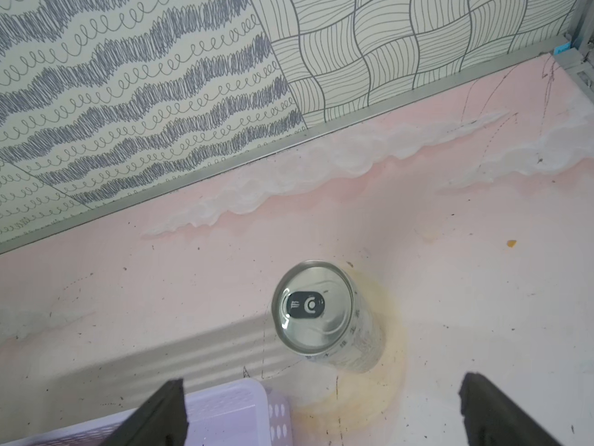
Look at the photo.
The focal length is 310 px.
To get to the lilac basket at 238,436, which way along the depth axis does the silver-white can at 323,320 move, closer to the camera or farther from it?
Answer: farther
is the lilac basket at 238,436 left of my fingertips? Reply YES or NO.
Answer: YES
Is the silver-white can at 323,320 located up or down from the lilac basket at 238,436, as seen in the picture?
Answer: up
